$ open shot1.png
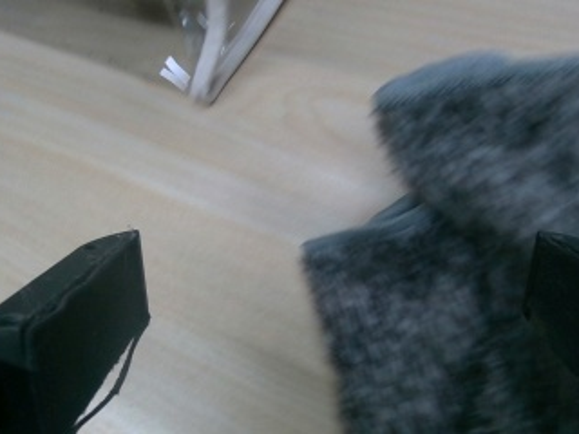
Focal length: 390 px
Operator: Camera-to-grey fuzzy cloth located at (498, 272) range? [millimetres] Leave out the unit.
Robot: 112
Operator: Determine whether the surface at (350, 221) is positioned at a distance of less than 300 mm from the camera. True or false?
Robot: true
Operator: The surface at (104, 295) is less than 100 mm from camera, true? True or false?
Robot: true
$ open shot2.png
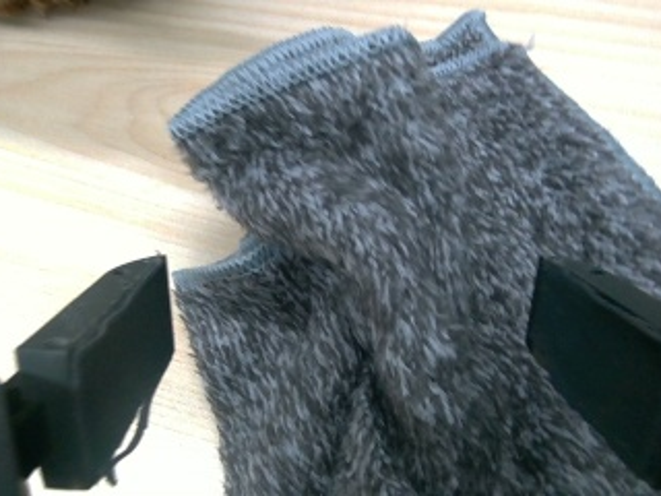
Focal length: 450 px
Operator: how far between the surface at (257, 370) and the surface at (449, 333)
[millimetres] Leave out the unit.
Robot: 59
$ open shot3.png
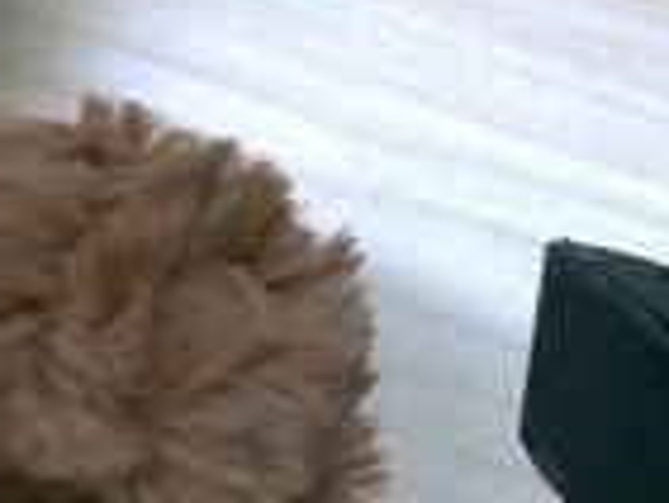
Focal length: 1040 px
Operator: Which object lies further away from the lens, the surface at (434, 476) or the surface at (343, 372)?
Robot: surface at (434, 476)
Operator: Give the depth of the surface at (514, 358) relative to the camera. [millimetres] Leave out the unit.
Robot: 179
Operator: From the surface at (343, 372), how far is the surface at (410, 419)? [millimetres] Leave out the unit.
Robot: 70
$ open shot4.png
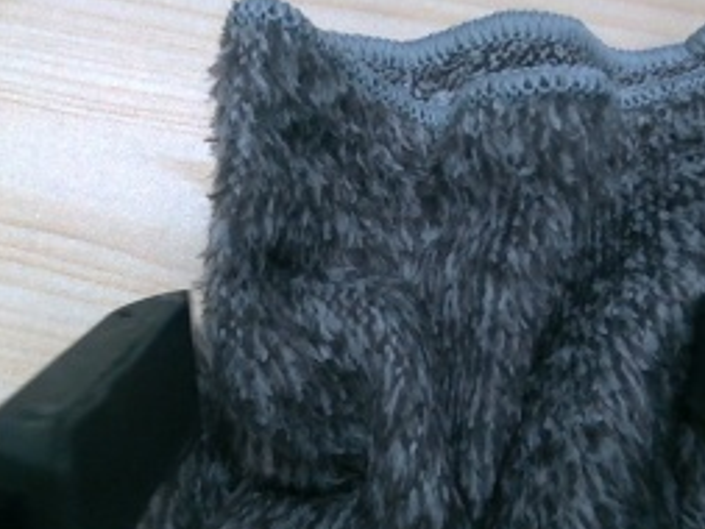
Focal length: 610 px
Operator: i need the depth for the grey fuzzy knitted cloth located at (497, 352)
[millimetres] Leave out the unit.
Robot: 94
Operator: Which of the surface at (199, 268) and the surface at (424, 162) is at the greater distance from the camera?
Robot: surface at (199, 268)
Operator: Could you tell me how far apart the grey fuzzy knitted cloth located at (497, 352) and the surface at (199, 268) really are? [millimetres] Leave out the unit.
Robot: 68
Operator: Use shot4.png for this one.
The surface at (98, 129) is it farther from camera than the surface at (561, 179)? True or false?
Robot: true
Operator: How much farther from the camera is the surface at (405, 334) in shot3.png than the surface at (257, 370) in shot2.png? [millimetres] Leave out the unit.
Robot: 51
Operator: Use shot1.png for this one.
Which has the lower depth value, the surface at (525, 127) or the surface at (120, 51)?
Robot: surface at (525, 127)
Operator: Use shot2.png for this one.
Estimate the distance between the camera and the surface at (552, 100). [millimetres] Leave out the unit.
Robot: 137
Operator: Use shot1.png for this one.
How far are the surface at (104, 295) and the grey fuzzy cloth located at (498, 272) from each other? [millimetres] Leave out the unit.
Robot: 102
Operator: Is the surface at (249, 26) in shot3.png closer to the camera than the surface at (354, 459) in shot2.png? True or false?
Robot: false
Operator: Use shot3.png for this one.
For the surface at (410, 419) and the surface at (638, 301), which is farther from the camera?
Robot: surface at (410, 419)
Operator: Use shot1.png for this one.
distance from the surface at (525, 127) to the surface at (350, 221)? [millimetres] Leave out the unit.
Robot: 68
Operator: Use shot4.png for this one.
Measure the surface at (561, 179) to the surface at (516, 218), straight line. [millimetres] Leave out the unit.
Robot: 10
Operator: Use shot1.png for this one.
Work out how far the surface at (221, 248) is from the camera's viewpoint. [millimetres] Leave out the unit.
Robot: 153
